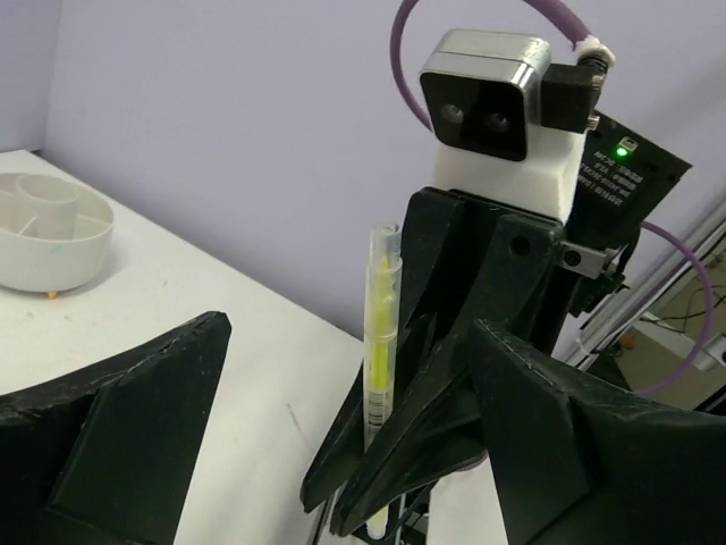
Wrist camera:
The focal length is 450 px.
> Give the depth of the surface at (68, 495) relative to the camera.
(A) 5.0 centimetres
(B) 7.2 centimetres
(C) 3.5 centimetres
(B)
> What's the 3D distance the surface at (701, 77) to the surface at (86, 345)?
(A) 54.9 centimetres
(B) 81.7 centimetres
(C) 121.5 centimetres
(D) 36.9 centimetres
(B)
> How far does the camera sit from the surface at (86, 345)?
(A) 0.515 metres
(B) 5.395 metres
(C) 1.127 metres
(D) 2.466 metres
(A)
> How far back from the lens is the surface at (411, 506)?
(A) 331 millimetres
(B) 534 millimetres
(B)
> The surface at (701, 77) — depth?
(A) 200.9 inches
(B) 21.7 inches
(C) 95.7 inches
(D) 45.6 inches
(B)
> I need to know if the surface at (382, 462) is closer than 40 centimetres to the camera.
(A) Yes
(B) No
(A)
